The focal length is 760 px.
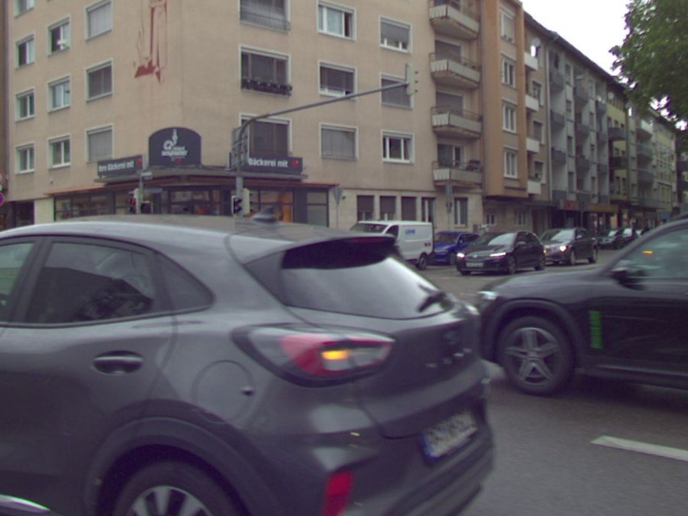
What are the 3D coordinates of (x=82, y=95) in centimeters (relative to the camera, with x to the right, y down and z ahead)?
(-1216, -736, 3402)

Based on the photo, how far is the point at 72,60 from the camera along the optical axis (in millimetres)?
34575

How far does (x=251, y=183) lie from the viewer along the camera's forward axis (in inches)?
1193

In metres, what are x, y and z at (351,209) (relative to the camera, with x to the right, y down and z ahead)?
(0.33, -2.25, 35.83)

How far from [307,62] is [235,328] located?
32.2 meters

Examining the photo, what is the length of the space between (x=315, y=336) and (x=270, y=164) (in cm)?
2985

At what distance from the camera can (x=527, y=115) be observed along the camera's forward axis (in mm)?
49637

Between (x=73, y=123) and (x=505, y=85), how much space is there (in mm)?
25682

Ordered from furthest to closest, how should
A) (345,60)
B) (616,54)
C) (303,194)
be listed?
1. (616,54)
2. (345,60)
3. (303,194)

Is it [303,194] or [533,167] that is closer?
[303,194]

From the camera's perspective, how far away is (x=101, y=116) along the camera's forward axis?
32.8 m

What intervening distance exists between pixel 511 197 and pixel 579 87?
24.3 metres

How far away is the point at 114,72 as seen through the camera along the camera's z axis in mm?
31932

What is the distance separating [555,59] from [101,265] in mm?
40731

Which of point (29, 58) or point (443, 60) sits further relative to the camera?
point (443, 60)

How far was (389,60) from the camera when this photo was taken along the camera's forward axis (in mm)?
38609

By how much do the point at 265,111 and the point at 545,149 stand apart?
2902 cm

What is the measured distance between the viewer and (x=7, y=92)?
3995 centimetres

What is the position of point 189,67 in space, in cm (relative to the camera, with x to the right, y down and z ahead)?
(-608, -730, 2899)

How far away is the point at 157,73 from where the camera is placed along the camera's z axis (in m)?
29.5

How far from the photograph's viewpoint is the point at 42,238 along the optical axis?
123ft

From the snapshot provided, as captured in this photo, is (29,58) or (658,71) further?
(658,71)

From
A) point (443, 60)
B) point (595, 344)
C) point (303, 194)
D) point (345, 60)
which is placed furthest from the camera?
point (443, 60)
